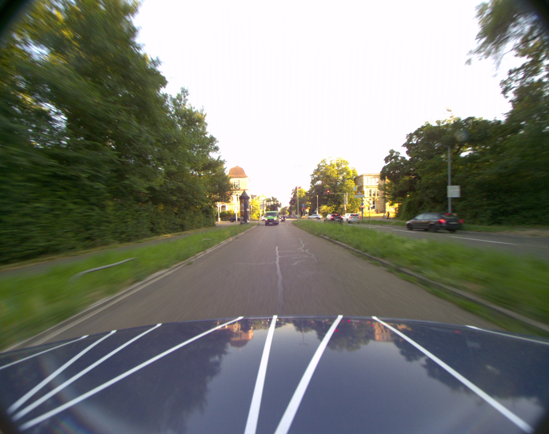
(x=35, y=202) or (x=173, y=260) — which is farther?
(x=35, y=202)

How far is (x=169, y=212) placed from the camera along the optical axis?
15.6 m

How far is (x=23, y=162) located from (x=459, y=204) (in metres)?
29.4

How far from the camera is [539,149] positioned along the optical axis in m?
12.2

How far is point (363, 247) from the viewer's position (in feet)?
26.2

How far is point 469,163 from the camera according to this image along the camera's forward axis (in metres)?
19.2

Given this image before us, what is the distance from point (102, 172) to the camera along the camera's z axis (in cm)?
789

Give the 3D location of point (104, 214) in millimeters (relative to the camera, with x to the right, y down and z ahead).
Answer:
(-7929, -200, 8935)

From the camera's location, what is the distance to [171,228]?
1592 centimetres

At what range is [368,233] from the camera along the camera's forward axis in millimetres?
10749

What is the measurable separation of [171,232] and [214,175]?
12.7 m

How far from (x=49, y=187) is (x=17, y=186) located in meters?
0.75

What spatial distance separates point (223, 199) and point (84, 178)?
723 inches

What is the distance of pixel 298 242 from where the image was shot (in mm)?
11594

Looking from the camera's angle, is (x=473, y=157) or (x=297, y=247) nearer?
(x=297, y=247)

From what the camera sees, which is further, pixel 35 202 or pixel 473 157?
pixel 473 157

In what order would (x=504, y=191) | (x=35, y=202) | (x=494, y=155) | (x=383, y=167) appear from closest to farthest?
1. (x=35, y=202)
2. (x=504, y=191)
3. (x=494, y=155)
4. (x=383, y=167)

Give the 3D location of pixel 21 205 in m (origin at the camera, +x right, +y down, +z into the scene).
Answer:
(-8.39, -0.45, 6.37)

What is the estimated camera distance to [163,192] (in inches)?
577

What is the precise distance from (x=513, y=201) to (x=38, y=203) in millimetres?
28957

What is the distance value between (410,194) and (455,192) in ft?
53.6

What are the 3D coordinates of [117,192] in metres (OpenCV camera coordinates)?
(-8.17, -1.35, 9.99)

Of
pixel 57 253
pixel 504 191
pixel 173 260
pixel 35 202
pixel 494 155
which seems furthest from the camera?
pixel 494 155
